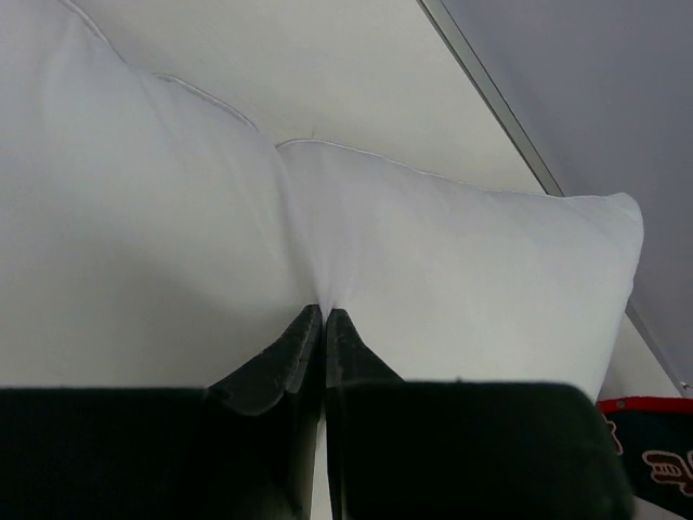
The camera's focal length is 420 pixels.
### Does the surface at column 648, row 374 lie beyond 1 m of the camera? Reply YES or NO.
NO

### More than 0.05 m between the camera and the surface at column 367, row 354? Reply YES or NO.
YES

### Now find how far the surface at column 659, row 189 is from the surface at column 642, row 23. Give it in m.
0.210

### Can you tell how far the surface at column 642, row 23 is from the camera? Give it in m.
0.367

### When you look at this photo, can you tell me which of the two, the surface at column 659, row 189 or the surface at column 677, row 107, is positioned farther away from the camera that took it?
surface at column 659, row 189

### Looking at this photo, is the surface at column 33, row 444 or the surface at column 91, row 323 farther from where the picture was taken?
surface at column 91, row 323

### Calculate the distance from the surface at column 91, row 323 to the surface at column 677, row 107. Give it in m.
0.527

